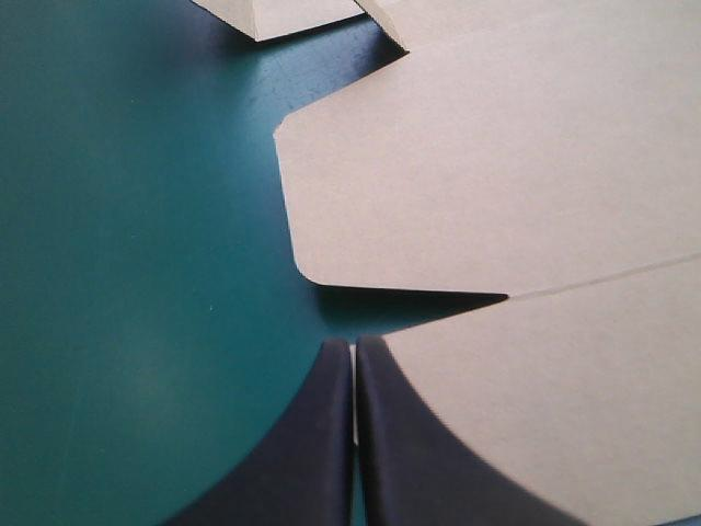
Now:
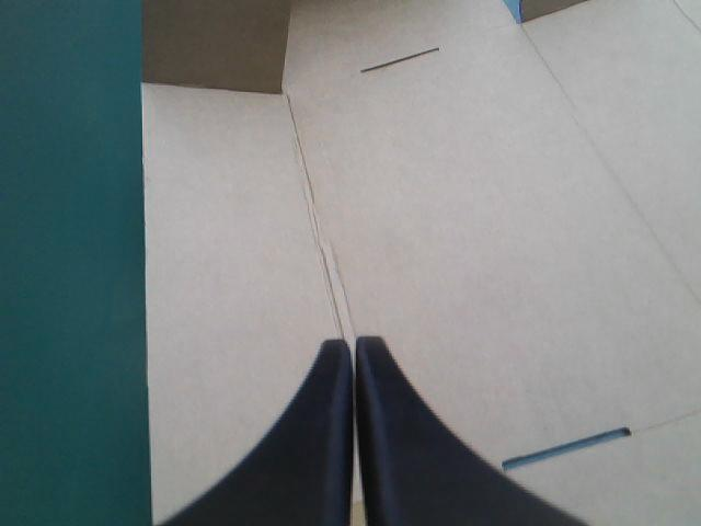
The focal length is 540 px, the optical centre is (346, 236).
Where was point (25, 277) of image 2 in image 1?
[15, 280]
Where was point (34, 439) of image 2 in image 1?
[25, 438]
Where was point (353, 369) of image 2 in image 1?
on the gripper
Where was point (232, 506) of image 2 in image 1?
on the gripper
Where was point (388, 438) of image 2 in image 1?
on the gripper
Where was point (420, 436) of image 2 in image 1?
on the gripper
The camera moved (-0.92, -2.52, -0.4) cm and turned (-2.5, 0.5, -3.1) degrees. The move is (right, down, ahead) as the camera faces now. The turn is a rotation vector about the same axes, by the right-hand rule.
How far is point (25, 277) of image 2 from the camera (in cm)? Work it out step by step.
Same point in image 1: (15, 280)
Lens distortion: small
With the camera's turn undone = (15, 280) rotated by (2.5, -0.5, 3.1) degrees = (8, 238)
Parallax in y = 238 - 277 = -39 px
Pixels from centre = 238 - 236 = 2 px
Depth = (focal length · move down - pixels from centre · move ahead) / parallax = (540 · (-2.52) - 2 · (-0.4)) / (-39) = (-1360.8 - (-0.8)) / (-39) = -1360 / (-39) = 34.9 cm
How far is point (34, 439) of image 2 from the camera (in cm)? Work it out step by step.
Same point in image 1: (25, 438)
Lens distortion: small
With the camera's turn undone = (25, 438) rotated by (2.5, -0.5, 3.1) degrees = (14, 395)
Parallax in y = 395 - 439 = -44 px
Pixels from centre = 395 - 236 = 159 px
Depth = (focal length · move down - pixels from centre · move ahead) / parallax = (540 · (-2.52) - 159 · (-0.4)) / (-44) = (-1360.8 - (-63.6)) / (-44) = -1297.2 / (-44) = 29.5 cm
